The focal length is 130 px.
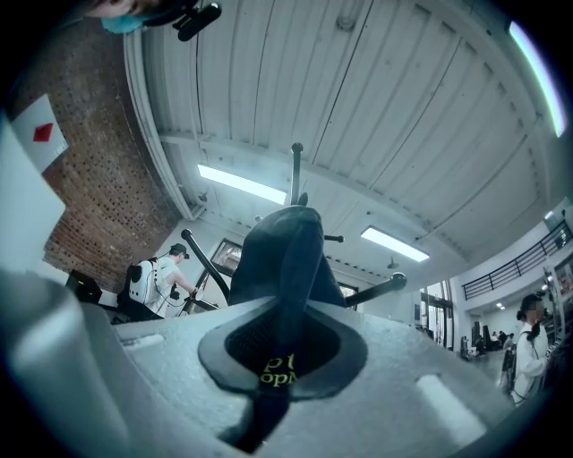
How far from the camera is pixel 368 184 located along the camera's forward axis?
4.483 ft

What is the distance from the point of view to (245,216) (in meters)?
2.67

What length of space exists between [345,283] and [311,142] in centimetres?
302.2

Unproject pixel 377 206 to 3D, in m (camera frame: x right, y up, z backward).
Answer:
(1.001, 0.278, -1.334)

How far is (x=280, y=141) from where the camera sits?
1.30 metres

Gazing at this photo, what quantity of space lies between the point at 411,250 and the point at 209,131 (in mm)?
3060

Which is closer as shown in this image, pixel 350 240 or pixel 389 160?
pixel 389 160

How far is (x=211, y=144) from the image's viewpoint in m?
1.32

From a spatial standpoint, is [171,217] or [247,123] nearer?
[247,123]

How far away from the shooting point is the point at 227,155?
1605 mm

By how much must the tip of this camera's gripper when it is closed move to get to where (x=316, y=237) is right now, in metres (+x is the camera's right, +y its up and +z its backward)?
(0.029, 0.048, 0.004)

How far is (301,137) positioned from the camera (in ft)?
3.98

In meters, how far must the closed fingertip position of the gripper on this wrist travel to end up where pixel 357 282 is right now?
3.61

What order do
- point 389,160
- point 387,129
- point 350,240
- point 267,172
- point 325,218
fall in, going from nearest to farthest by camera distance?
point 387,129
point 389,160
point 267,172
point 325,218
point 350,240

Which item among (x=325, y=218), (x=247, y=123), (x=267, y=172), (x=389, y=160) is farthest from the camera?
(x=325, y=218)

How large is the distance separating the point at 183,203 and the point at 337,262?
11.416ft

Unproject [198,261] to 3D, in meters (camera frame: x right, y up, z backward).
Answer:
(-1.936, -0.666, -2.575)

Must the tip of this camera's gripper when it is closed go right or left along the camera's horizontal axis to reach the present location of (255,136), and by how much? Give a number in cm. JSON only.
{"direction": "left", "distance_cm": 35.6}

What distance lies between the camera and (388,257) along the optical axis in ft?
7.41

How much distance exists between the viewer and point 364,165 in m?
1.22

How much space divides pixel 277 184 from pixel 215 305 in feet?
8.77

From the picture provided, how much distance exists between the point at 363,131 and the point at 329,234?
164.2 centimetres

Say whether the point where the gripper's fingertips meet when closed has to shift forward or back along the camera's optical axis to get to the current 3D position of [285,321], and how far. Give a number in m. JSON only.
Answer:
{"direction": "back", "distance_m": 0.018}

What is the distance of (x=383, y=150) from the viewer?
103.1cm

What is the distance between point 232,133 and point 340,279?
11.364 ft

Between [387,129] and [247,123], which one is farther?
[247,123]

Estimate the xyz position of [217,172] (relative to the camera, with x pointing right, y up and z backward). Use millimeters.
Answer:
(-829, 692, -1405)
